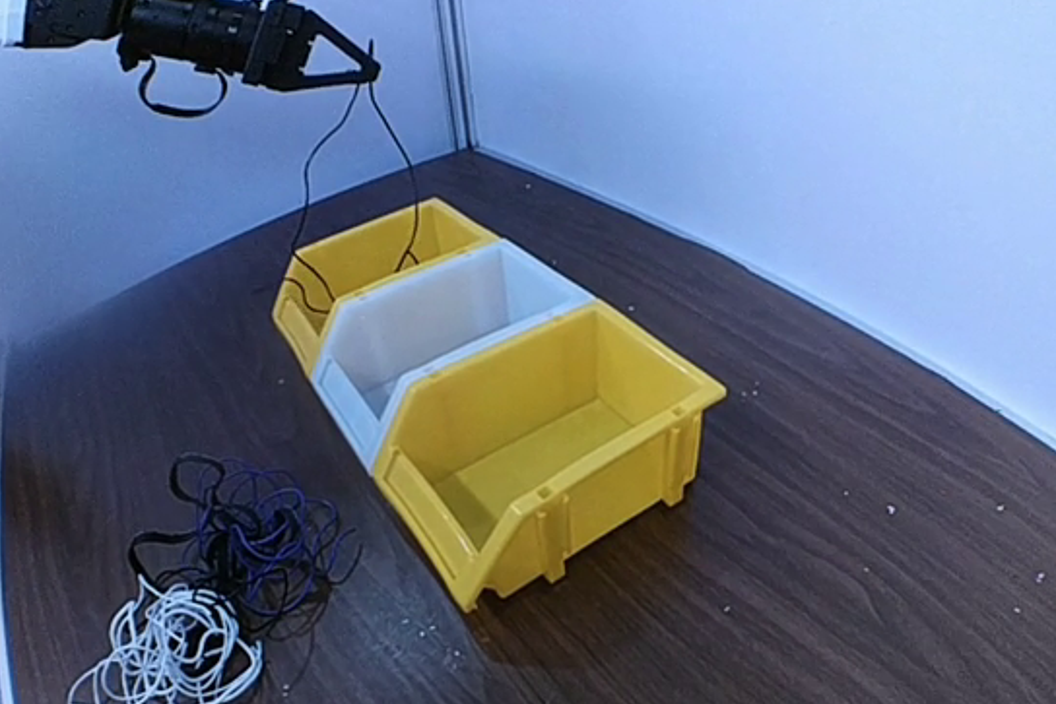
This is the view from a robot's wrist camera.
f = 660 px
- In terms of width, is the yellow plastic bin at pixel (519, 454) larger than 200 millimeters?
- No.
- To bring the yellow plastic bin at pixel (519, 454) over to the white plastic bin at pixel (433, 319), does the robot need to move it down or up in the image?
- Up.
